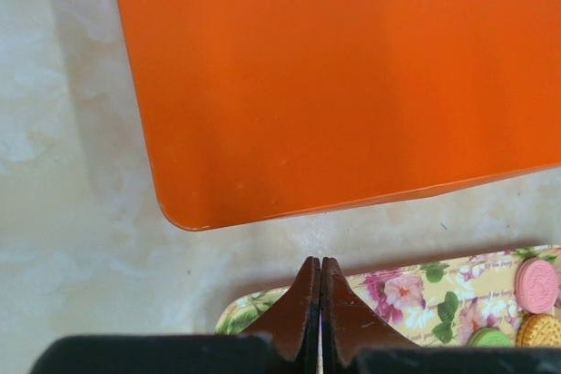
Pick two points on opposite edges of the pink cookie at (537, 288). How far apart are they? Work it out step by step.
True span ≈ 4.4 cm
Opposite edges: (537, 259), (537, 313)
Span in pixels = 313 - 259 = 54 px
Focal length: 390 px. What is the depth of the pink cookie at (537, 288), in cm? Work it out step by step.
Distance from the camera = focal length * true span / span in pixels = 390 * 4.4 / 54 = 31.8 cm
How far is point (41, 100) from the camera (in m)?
0.19
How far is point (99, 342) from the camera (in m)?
0.03
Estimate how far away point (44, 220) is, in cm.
19.0
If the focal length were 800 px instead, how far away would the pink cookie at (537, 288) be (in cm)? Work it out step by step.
Distance from the camera = focal length * true span / span in pixels = 800 * 4.4 / 54 = 65.2 cm
